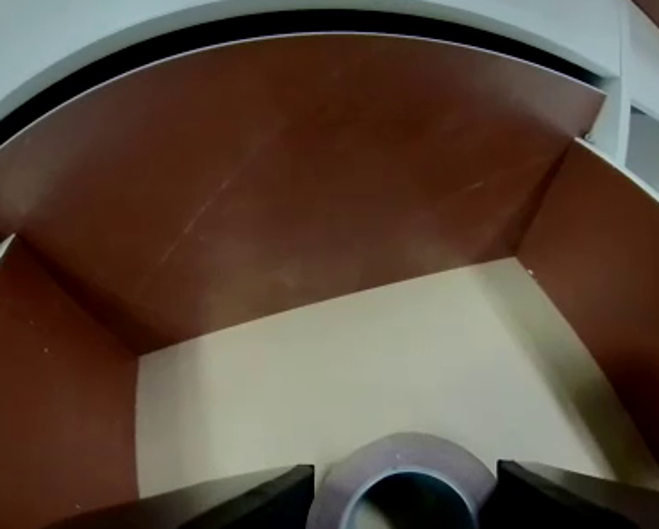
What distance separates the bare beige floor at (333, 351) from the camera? around 14.0 cm
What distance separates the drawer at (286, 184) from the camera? around 11.2 cm
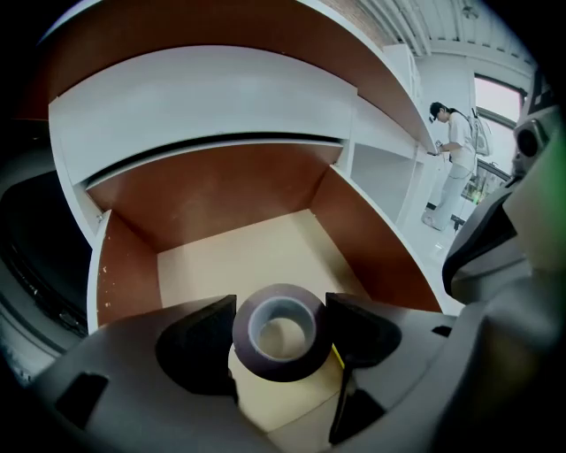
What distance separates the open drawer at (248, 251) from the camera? around 18.4 cm
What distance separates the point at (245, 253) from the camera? around 18.2 cm
